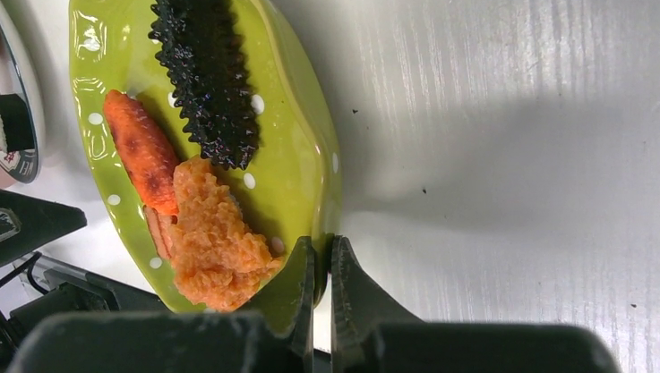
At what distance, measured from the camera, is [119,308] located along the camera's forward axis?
389 millimetres

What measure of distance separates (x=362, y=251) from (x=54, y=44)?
27.0 centimetres

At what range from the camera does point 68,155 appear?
12.99 inches

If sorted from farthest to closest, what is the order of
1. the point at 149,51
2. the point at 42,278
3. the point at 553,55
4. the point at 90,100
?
the point at 42,278
the point at 90,100
the point at 149,51
the point at 553,55

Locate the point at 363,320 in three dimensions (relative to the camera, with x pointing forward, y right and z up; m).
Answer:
(0.071, 0.006, -0.025)

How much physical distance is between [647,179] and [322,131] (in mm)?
89

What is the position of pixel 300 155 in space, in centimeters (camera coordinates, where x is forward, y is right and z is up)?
(15.0, -1.1, 1.2)

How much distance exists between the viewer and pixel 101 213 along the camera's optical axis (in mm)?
328

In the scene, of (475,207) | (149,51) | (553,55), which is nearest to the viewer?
(553,55)

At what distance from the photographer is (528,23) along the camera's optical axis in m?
0.10

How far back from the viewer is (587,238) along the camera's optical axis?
0.11 m

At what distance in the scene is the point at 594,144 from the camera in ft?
0.34

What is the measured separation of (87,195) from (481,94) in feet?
1.11

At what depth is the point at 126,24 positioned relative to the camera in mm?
199

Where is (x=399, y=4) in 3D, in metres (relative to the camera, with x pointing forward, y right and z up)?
(0.123, 0.022, 0.057)

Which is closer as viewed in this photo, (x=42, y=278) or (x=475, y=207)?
(x=475, y=207)

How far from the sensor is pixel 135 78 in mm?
209

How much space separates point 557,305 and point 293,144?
0.11 metres

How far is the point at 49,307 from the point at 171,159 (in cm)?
36.6

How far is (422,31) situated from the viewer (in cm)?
12.2

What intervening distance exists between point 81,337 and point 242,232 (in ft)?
0.43

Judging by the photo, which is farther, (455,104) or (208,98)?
(208,98)

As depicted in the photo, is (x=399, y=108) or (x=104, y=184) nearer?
(x=399, y=108)
